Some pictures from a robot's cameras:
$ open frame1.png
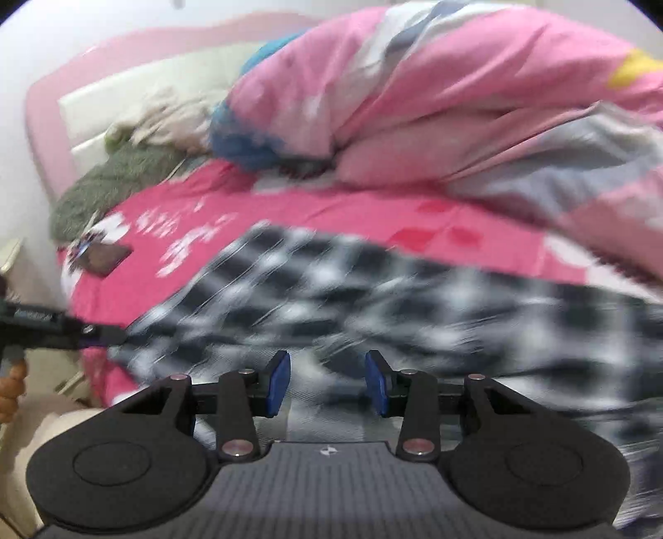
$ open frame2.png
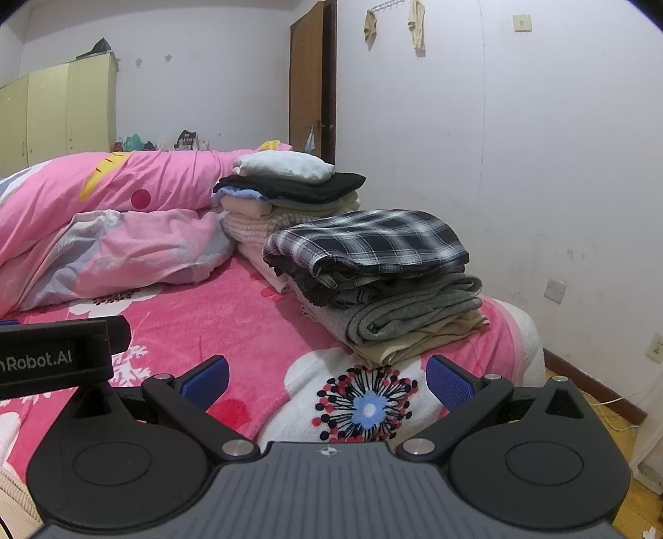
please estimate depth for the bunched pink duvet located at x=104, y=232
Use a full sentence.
In this image, the depth of the bunched pink duvet located at x=104, y=232 is roughly 557 mm.
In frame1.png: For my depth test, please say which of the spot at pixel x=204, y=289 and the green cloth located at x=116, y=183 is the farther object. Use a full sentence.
Between the spot at pixel x=204, y=289 and the green cloth located at x=116, y=183, the more distant from the lens is the green cloth located at x=116, y=183.
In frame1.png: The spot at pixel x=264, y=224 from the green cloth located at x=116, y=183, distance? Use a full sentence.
The vector from the spot at pixel x=264, y=224 to the green cloth located at x=116, y=183 has a length of 604 mm.
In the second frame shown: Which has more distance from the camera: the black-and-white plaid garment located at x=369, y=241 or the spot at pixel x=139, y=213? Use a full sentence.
Of the spot at pixel x=139, y=213 and the black-and-white plaid garment located at x=369, y=241, the more remote from the camera is the spot at pixel x=139, y=213.
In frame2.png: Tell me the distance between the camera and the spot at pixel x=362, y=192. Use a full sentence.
The image puts the spot at pixel x=362, y=192 at a depth of 1896 mm.
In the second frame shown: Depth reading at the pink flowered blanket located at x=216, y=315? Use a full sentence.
Seen from the camera, the pink flowered blanket located at x=216, y=315 lies at a depth of 525 mm.
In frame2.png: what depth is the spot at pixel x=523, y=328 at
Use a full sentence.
The spot at pixel x=523, y=328 appears at a camera distance of 527 mm.
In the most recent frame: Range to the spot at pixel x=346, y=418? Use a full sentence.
The range from the camera to the spot at pixel x=346, y=418 is 338 mm.
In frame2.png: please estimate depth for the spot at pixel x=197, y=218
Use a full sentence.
The spot at pixel x=197, y=218 appears at a camera distance of 713 mm.
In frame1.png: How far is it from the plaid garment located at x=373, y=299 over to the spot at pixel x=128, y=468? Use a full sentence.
The estimated distance from the spot at pixel x=128, y=468 to the plaid garment located at x=373, y=299 is 226 mm.
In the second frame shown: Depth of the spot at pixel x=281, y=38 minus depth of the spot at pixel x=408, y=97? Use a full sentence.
Along the depth axis, the spot at pixel x=281, y=38 lies beyond the spot at pixel x=408, y=97 by 660 mm.
